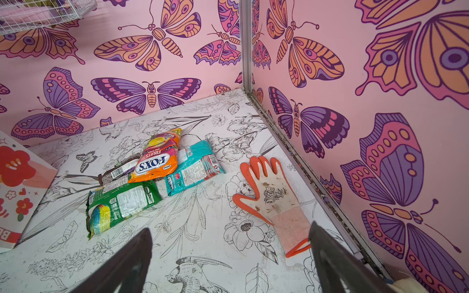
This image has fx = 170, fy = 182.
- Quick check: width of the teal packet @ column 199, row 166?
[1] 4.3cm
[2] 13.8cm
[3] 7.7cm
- 2
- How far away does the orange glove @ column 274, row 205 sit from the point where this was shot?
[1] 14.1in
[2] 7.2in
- 1
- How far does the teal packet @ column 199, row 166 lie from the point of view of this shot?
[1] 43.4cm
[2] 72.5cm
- 1
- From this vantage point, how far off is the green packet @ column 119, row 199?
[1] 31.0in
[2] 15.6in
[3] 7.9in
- 2
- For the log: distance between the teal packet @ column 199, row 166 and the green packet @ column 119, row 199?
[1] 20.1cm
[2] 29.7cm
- 1
